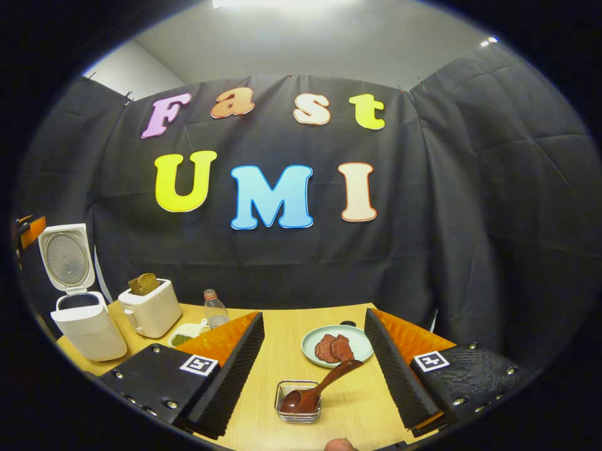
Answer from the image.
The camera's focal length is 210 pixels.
Operator: Work out how far the point at (174, 335) is from the point at (234, 257). Use millimetres.
Robot: 455 millimetres.
Operator: camera to the point at (302, 316) distance pls
Use millimetres.
Robot: 651 millimetres.
Operator: What's the camera's distance to the wooden table at (285, 351) in millimetres?
Robot: 451 millimetres.
Operator: The small bottle at (214, 310) — depth in millimetres?
Robot: 412 millimetres.
Operator: distance from camera to the point at (353, 240) in millimetres?
Robot: 827 millimetres.
